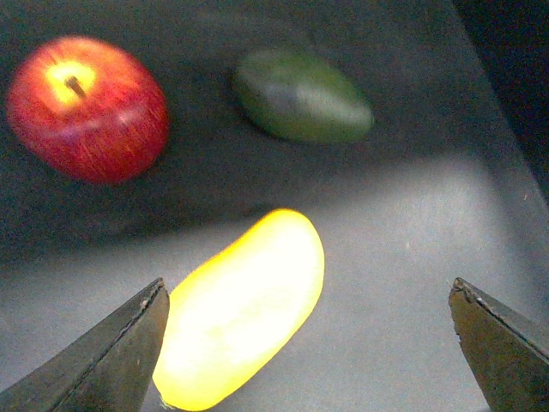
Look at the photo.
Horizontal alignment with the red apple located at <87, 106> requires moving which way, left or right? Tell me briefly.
Looks like left.
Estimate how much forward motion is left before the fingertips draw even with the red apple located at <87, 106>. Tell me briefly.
Around 7.9 cm forward.
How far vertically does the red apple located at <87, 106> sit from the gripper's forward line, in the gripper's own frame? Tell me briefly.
Just 3.4 cm up.
